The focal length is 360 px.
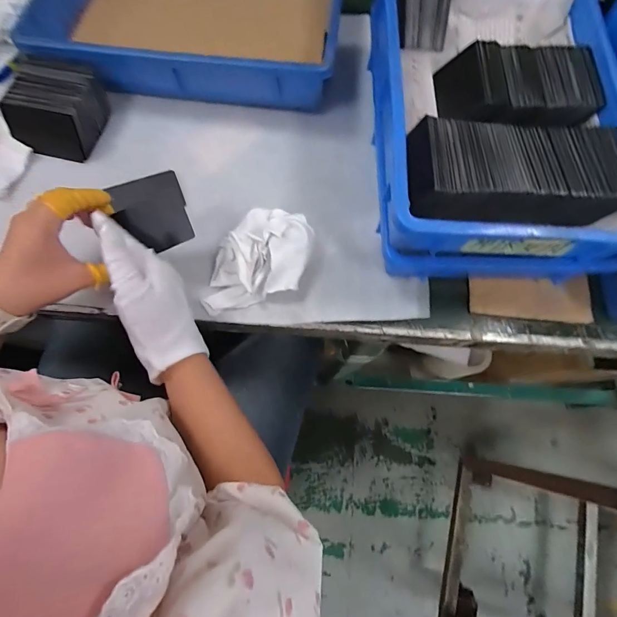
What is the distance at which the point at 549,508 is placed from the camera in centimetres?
103.0

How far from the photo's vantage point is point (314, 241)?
0.392m

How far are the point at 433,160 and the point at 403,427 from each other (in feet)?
3.047

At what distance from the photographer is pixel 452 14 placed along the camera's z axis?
1.434ft

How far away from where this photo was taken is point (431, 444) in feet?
3.526

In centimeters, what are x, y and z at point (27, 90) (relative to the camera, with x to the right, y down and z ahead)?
(-30.8, -23.8, 39.6)

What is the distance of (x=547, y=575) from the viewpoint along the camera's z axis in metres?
0.999

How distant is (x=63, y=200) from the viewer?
31.2 centimetres

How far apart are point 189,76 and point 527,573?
1334 mm

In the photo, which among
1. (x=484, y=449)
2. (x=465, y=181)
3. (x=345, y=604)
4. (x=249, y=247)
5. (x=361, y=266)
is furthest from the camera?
(x=484, y=449)

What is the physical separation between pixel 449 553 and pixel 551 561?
1.136ft

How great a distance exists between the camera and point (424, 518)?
1.015 m

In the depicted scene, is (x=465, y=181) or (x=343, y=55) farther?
(x=343, y=55)

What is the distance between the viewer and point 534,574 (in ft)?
3.187

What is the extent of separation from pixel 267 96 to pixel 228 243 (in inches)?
7.50

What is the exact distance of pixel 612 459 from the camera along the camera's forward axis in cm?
104.0

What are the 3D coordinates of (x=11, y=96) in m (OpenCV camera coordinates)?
(-0.318, -0.227, 0.389)

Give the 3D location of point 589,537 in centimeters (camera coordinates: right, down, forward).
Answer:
(70.3, 57.2, 90.5)

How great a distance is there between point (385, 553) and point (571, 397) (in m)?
0.651

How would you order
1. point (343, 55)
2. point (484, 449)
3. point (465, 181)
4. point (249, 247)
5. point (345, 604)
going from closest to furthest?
1. point (465, 181)
2. point (249, 247)
3. point (343, 55)
4. point (345, 604)
5. point (484, 449)

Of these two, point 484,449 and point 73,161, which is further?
point 484,449

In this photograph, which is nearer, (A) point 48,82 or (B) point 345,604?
(A) point 48,82

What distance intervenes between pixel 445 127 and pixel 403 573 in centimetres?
109.4
